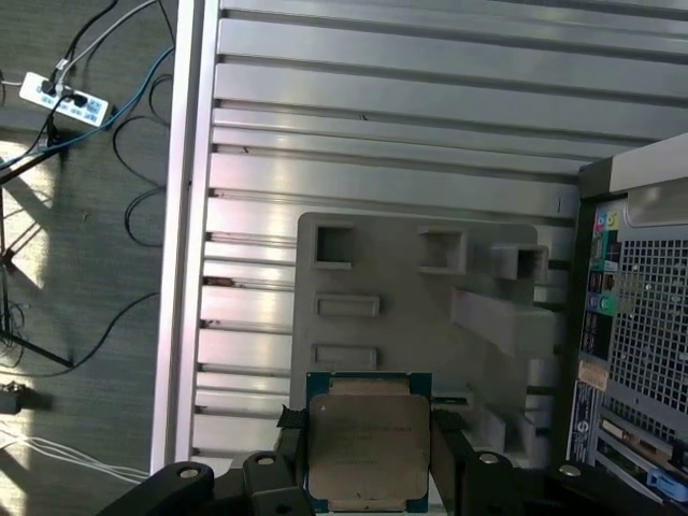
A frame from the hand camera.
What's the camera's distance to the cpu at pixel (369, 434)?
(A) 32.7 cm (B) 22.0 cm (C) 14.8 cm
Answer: (C) 14.8 cm
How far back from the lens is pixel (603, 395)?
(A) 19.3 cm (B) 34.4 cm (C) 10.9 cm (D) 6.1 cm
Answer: (B) 34.4 cm
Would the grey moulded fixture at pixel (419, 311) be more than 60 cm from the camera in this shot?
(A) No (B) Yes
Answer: (A) No
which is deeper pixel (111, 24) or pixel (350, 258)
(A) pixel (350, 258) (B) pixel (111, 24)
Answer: (B) pixel (111, 24)
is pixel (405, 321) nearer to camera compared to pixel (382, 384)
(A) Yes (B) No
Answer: (B) No
